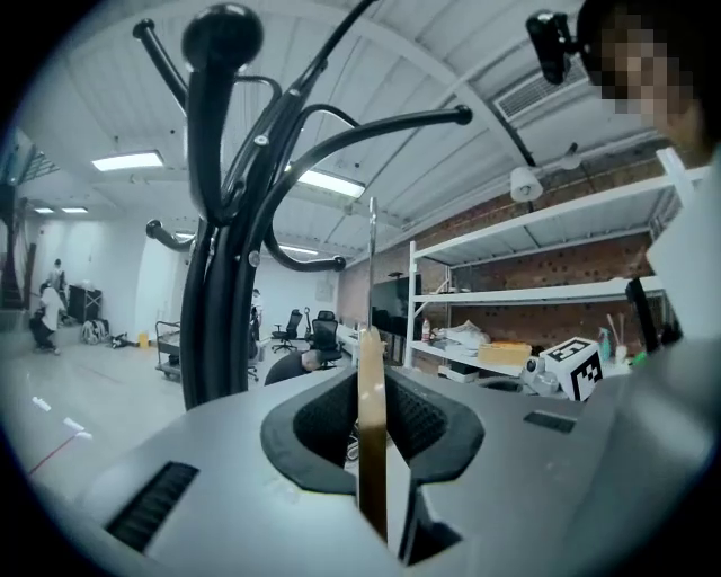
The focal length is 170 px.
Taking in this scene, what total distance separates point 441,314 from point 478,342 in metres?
0.805

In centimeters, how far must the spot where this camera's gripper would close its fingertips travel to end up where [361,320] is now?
397.9

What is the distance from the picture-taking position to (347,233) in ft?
12.191

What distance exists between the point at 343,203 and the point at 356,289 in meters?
2.464

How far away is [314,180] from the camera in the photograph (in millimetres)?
1487

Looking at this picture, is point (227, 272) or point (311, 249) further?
point (311, 249)

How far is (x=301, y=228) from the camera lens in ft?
11.683

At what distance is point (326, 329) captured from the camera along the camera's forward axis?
10.541 feet

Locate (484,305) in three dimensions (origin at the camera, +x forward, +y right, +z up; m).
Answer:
(1.502, 1.226, -0.201)

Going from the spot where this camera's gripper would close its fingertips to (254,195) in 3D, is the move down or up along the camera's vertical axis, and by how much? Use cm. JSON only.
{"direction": "up", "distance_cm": 12.3}

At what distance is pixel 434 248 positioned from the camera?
1.429 metres

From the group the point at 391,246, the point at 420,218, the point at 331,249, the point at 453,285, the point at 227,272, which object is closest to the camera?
the point at 227,272

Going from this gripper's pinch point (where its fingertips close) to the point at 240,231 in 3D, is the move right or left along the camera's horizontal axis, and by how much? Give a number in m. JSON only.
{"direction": "left", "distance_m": 0.097}

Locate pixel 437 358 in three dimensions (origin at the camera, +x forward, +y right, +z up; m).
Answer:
(1.952, 0.934, -0.921)

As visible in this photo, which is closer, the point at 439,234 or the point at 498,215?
the point at 498,215

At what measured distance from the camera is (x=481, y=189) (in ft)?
4.991

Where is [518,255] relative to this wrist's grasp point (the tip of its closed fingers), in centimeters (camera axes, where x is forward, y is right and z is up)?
(108.5, 137.7, 32.9)

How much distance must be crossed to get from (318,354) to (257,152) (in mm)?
1881

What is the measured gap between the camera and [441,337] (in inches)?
56.71

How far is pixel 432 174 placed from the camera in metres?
1.727

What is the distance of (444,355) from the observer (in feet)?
3.702

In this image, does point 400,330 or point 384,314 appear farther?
point 384,314

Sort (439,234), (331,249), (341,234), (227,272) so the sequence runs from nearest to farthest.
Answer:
(227,272)
(439,234)
(341,234)
(331,249)

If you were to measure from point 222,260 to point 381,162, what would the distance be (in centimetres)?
209.5

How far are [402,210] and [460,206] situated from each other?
0.986m

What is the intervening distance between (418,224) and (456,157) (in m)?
1.110

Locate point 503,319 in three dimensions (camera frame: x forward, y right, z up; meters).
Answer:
(1.313, 1.300, -0.312)
